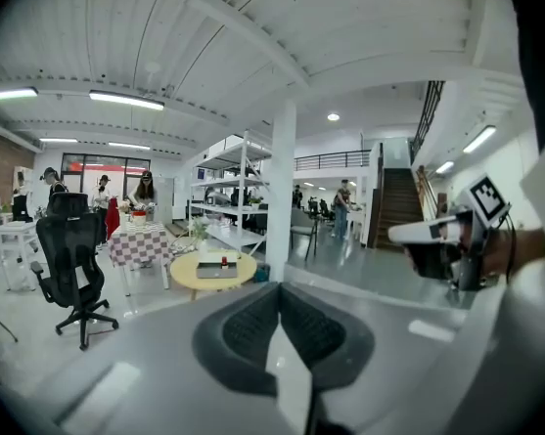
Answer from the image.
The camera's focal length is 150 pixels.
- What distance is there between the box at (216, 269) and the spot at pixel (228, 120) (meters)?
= 3.14
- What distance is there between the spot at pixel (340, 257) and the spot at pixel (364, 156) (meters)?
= 6.38
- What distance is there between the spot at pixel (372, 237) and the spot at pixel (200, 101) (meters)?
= 4.37
